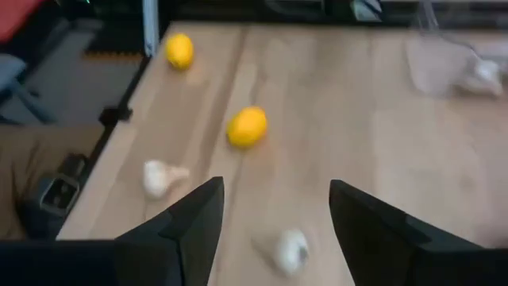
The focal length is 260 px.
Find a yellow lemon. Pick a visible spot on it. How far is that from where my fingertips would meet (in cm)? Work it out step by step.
Where the fingertips would meet: at (281, 187), depth ≈ 10.9 cm
Yellow lemon: at (248, 124), depth ≈ 36.3 cm
Forward = object depth - fingertip depth = 36.3 - 10.9 = 25.4 cm
Right of the fingertips ≈ -2.3 cm
Down from the fingertips ≈ -4.6 cm
Distance = sqrt(forward^2 + right^2 + down^2) = sqrt(25.4^2 + (-2.3)^2 + (-4.6)^2) = 25.9 cm
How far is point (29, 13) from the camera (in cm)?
189.5
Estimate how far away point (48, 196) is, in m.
0.337
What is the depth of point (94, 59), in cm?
184.6
